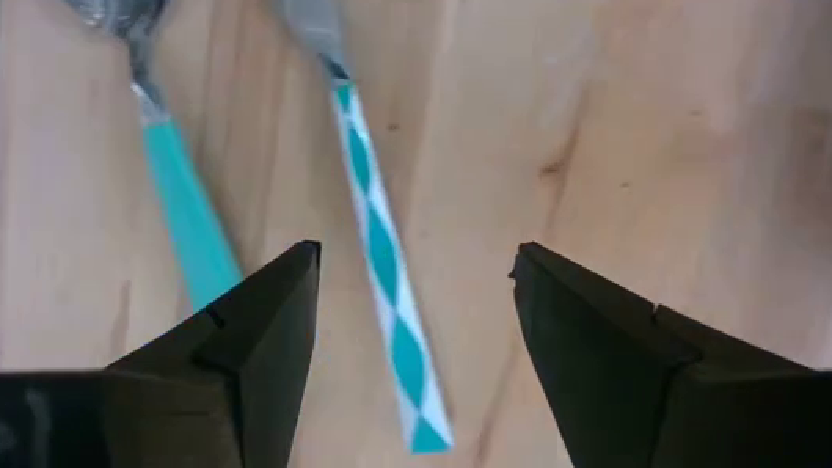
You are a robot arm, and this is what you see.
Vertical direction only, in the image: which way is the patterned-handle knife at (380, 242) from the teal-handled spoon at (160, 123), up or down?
down
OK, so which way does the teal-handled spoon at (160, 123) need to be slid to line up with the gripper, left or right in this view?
right
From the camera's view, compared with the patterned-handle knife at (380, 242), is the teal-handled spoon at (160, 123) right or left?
left
